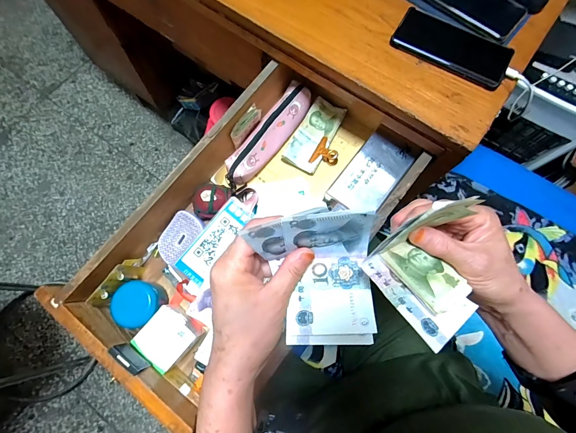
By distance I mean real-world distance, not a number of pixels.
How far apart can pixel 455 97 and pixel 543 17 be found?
210 mm

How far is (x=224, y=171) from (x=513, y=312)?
442 millimetres

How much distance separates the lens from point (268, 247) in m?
0.26

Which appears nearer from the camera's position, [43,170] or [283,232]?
[283,232]

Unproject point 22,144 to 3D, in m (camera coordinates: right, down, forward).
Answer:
(-1.025, -0.278, 1.191)

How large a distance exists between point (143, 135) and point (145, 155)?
0.09m

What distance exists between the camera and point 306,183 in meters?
0.54

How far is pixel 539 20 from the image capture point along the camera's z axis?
464mm

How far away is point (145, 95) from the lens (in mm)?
1064

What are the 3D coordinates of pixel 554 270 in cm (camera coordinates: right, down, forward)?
(55.3, 11.3, 64.0)

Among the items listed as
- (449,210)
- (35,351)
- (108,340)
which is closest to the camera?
(449,210)

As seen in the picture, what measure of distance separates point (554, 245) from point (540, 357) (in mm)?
492

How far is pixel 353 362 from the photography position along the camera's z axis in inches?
21.97

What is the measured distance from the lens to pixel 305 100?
0.55 meters

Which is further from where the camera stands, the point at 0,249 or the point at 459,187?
the point at 0,249

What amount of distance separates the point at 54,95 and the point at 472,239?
61.93 inches

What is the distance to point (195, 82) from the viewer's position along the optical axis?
111.1 cm

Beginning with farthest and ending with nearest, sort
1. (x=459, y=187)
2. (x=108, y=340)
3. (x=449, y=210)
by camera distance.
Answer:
1. (x=459, y=187)
2. (x=108, y=340)
3. (x=449, y=210)

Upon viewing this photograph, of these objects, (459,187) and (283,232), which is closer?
(283,232)

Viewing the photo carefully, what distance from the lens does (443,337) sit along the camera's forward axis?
22.4cm

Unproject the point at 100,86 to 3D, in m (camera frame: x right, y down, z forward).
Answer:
(-0.783, -0.543, 1.290)

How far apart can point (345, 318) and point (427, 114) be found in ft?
0.99

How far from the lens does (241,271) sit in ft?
0.82
